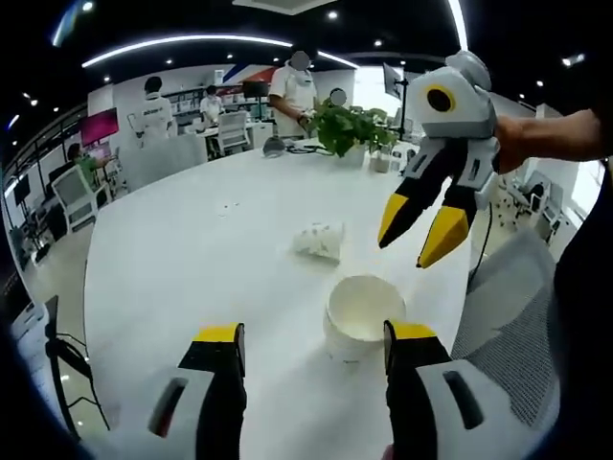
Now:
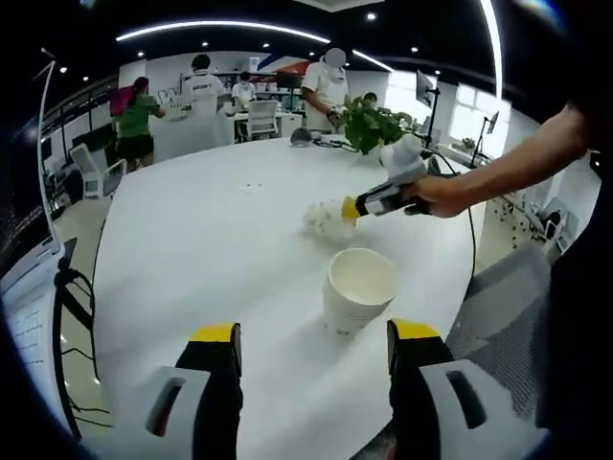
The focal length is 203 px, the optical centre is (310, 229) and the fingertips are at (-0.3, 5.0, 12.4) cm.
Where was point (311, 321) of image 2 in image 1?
[315, 349]
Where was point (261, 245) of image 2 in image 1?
[250, 272]
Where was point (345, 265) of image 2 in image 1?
[347, 294]
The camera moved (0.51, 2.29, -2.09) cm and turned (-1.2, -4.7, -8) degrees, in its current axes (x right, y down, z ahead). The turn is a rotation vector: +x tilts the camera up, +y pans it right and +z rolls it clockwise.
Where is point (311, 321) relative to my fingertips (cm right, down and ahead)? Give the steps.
Match in image 1: (315, 349)
Lens distortion: too large to triangulate
Depth ≈ 25.8 cm
Right of the camera ≈ 0.1 cm
Down from the camera ≈ 12.6 cm
From the fingertips = (right, down, depth) - fingertips = (0.1, 12.6, 25.8) - (-0.3, 5.0, 12.4) = (0.4, 7.6, 13.4) cm
Between the fingers? no
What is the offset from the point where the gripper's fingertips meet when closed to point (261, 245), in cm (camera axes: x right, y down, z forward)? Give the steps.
Match in image 1: (250, 272)
Lens distortion: too large to triangulate
Depth ≈ 37.2 cm
Right of the camera ≈ -9.2 cm
Down from the camera ≈ 3.0 cm
From the fingertips = (right, down, depth) - fingertips = (-9.2, 3.0, 37.2) - (-0.3, 5.0, 12.4) = (-8.9, -2.0, 24.8) cm
Between the fingers? no
